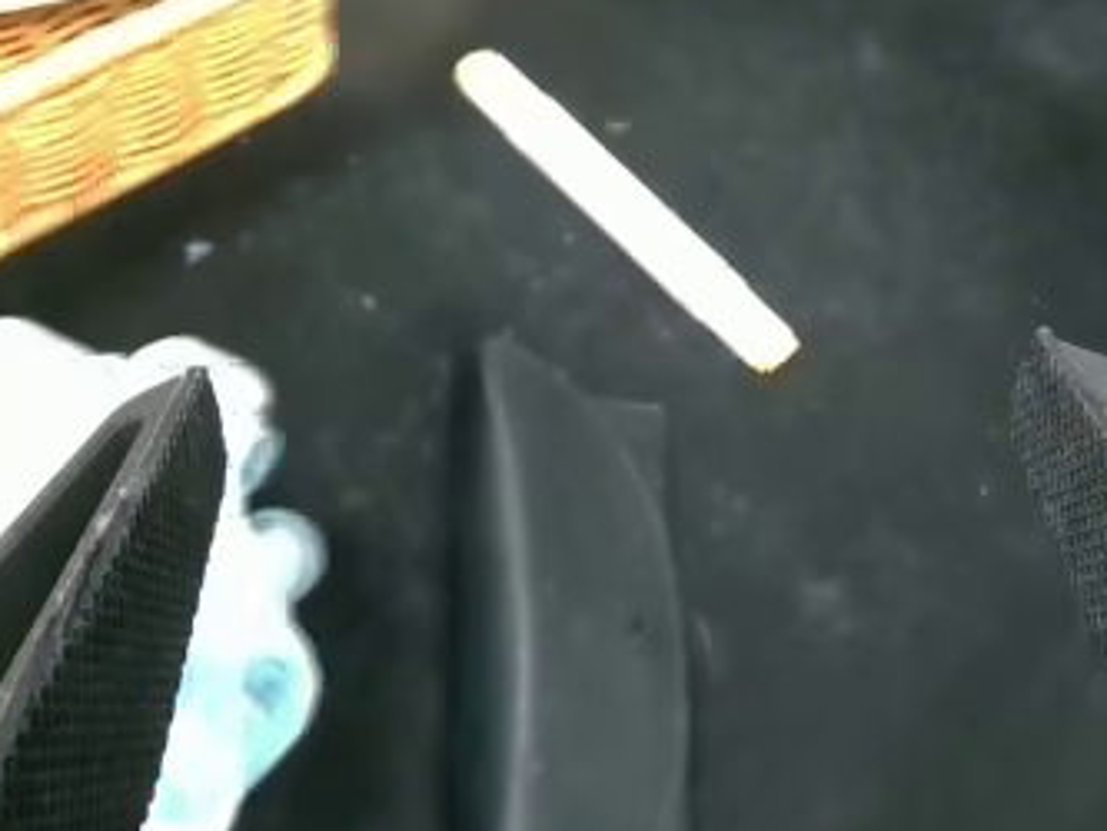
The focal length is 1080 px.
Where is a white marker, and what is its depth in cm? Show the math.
Position in the image: (540, 127)
Edge pixels: (466, 59), (785, 360)
Apparent size = √((785 - 466)² + (360 - 59)²) = 439 px
True size ≈ 15.7 cm
Depth = focal length × true size / apparent size = 1080 × 15.7 / 439 = 38.6 cm
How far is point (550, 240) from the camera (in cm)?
37.3
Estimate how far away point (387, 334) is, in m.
0.345
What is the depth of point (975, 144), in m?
0.437
